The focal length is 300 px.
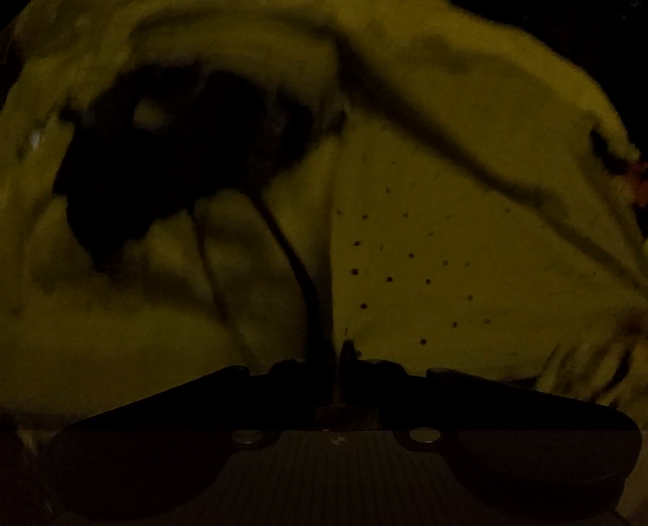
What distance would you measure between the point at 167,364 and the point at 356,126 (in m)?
0.299

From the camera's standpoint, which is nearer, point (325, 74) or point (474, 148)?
point (325, 74)

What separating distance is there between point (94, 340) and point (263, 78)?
12.81 inches

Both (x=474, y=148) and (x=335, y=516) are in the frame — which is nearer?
(x=335, y=516)

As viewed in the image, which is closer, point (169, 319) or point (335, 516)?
point (335, 516)

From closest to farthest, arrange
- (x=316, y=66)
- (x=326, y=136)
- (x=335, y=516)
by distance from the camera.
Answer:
1. (x=335, y=516)
2. (x=316, y=66)
3. (x=326, y=136)

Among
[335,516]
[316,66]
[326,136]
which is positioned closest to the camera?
[335,516]

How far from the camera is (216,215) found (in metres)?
0.245

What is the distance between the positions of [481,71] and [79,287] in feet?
1.932

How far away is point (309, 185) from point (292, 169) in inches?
0.81

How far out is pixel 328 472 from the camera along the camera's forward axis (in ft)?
0.159

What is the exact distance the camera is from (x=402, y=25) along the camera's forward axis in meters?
0.323

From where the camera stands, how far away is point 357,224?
0.825 ft

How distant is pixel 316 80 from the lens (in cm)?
18.3

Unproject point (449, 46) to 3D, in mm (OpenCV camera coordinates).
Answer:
(174, -329, 317)

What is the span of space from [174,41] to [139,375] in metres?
0.321

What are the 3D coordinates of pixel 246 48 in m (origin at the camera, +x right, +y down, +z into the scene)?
(-0.058, -0.157, 0.160)

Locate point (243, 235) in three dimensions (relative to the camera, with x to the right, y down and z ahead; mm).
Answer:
(-73, -33, 250)

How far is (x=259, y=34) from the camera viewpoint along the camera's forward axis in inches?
6.67

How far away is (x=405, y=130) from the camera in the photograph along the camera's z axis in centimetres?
25.9

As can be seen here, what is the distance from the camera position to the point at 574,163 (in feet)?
0.938

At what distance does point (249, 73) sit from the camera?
0.161 m

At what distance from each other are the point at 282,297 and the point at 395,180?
148 millimetres
